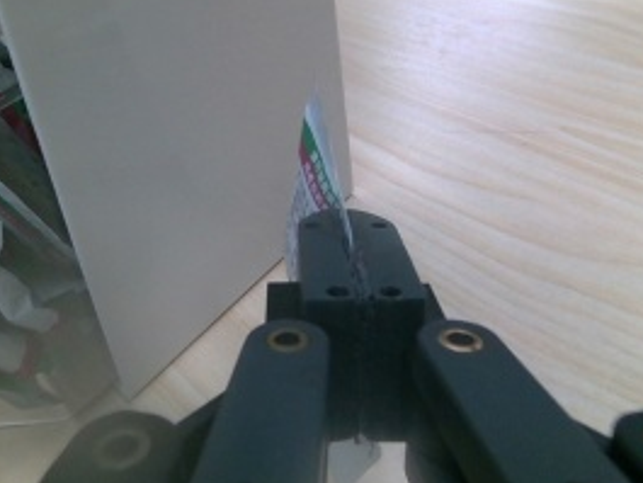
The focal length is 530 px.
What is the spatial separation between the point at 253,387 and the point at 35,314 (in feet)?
0.39

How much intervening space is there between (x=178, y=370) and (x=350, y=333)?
132 mm

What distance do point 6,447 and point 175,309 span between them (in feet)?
0.26

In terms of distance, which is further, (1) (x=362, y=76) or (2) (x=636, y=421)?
(1) (x=362, y=76)

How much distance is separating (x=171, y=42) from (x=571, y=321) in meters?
0.16

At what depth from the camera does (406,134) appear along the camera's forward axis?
26.0 cm

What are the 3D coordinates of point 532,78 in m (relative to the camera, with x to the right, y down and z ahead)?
(0.108, -0.084, 0.273)

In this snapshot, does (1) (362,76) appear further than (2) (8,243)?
Yes

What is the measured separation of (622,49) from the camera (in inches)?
10.95

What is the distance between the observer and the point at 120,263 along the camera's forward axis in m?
0.15

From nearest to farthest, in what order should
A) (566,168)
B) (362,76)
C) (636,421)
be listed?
(636,421) < (566,168) < (362,76)

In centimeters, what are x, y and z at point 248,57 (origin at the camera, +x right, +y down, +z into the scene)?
(-2.1, -5.4, 15.1)

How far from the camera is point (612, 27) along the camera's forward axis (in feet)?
0.95

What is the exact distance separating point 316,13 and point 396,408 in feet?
0.41

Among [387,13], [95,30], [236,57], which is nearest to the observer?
[95,30]

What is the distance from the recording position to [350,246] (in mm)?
98

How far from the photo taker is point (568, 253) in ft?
0.69

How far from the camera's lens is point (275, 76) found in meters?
0.16

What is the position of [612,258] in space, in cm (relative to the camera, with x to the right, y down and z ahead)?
(11.0, 0.6, 20.5)

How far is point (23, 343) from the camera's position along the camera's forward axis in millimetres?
156

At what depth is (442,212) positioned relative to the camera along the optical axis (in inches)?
8.98

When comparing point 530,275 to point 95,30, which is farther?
point 530,275

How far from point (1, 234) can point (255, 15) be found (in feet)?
0.29
